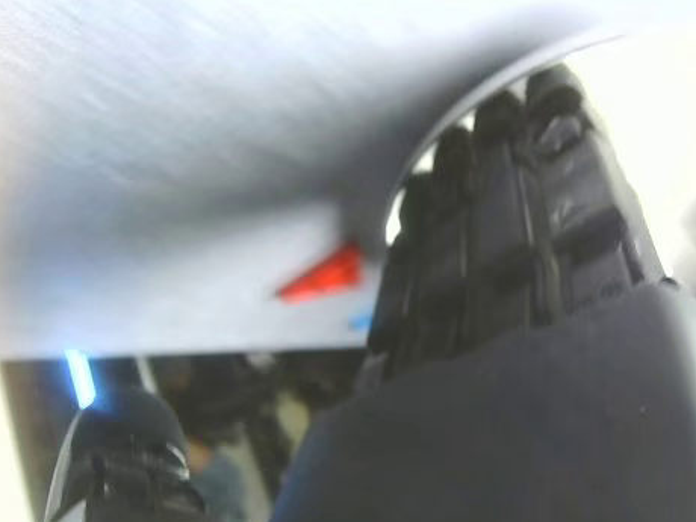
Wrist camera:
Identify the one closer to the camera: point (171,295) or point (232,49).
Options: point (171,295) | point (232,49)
point (232,49)
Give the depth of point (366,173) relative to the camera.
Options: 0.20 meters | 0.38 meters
0.20 meters
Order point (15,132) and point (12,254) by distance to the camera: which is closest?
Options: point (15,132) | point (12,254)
point (15,132)
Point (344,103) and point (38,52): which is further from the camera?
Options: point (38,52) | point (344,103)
point (344,103)
